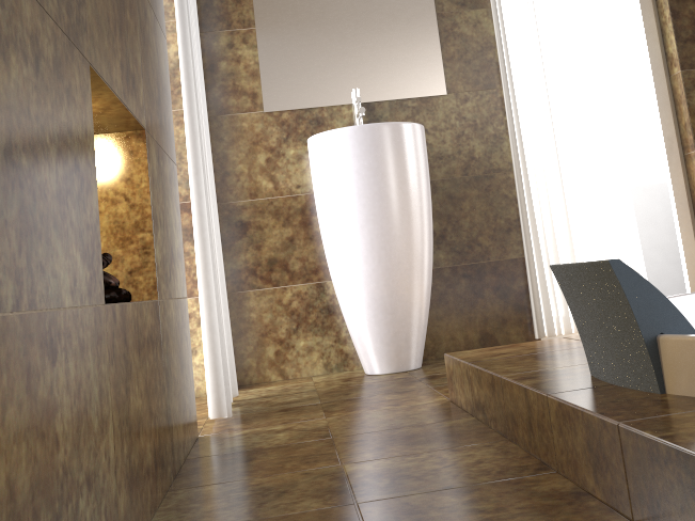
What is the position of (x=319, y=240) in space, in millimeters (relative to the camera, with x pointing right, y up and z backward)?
(-111, 84, -3767)

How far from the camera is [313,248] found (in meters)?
3.77

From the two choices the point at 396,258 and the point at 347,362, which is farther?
the point at 347,362

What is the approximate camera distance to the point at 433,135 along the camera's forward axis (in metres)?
3.81

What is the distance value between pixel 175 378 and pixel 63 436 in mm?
1069

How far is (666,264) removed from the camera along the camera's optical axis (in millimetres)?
6512

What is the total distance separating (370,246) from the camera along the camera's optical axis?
3359 mm

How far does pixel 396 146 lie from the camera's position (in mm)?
3366

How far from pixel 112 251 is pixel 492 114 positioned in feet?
7.42

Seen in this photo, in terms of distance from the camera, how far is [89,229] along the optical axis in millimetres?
1285

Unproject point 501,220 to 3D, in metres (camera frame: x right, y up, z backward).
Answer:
(0.64, 0.17, -3.82)

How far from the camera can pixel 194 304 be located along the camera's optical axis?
11.6ft

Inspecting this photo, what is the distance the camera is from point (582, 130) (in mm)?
3828

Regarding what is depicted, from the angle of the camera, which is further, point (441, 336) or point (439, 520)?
point (441, 336)

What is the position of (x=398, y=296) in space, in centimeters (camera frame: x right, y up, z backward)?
(19, -12, -339)

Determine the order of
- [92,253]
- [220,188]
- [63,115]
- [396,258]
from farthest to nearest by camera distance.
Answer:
[220,188] → [396,258] → [92,253] → [63,115]

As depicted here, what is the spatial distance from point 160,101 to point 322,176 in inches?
47.9

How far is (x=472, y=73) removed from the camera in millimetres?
3833

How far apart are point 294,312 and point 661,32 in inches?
80.9

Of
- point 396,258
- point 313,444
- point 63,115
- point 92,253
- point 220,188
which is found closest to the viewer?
point 63,115

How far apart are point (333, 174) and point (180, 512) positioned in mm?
1894

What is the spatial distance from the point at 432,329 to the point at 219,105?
1255mm

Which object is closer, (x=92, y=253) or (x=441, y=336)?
(x=92, y=253)
